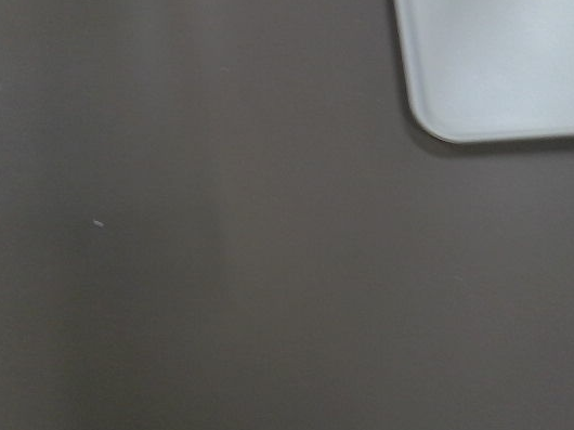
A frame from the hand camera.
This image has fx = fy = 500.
If I'm looking through this camera, how far away is point (548, 361)?
32.7 centimetres
In this picture, how far from the camera is point (525, 224)?
35.0 centimetres
Is point (17, 189) nearer than 20 centimetres to the camera or not?
no
What's the distance to point (148, 153) from the camera position?
36.7 centimetres
Give the depth of point (233, 158) relative to the camera.
36.3 centimetres
How far is point (548, 361) located from point (525, 224)?
9.3 centimetres
